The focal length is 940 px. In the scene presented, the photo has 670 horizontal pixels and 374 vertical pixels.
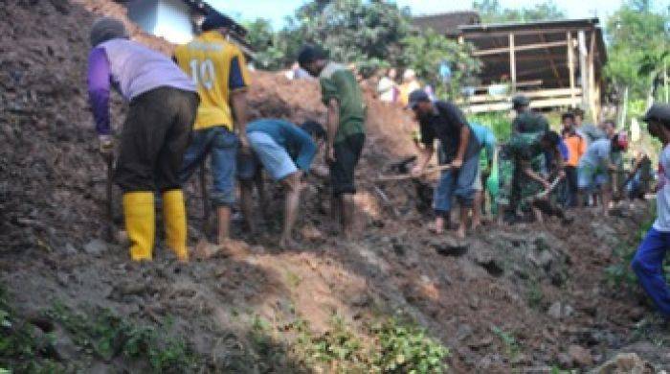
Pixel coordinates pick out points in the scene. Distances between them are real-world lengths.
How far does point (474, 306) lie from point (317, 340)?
245cm

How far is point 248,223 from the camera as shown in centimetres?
834

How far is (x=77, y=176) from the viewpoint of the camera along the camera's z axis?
7.87 meters

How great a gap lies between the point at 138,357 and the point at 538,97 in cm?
2204

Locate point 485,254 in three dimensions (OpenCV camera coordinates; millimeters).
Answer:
(1432, 641, 8953)

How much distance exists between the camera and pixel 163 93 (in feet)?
20.2

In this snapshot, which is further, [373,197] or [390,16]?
[390,16]

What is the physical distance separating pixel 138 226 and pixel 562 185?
26.9ft

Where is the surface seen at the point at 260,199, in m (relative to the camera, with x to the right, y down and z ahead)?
(-0.70, 0.12, 8.85)

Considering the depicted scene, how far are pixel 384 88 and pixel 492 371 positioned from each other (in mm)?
11581

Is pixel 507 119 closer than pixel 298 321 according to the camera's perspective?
No

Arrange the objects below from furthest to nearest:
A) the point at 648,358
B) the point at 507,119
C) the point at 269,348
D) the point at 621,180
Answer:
the point at 507,119
the point at 621,180
the point at 648,358
the point at 269,348

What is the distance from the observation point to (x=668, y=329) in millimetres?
7758

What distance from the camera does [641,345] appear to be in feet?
23.8

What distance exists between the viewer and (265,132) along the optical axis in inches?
308

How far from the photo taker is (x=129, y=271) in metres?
5.49

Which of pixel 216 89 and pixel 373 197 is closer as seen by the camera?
pixel 216 89

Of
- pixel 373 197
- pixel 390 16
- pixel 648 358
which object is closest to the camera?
pixel 648 358

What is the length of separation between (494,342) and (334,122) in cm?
251

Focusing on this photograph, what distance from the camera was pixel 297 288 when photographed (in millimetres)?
6164

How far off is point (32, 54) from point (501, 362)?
606 centimetres

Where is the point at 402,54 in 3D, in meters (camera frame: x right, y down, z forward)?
(1.63, -3.20, 22.77)

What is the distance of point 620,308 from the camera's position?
8.62m
